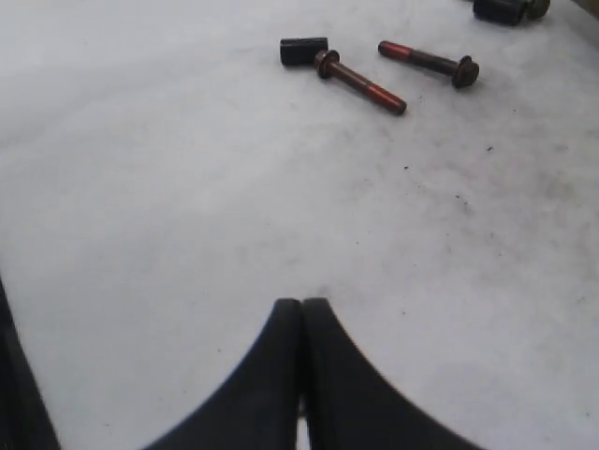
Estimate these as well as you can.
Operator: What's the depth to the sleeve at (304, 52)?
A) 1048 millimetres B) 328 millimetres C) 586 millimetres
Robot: B
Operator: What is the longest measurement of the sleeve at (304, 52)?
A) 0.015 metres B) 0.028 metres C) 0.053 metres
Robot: B
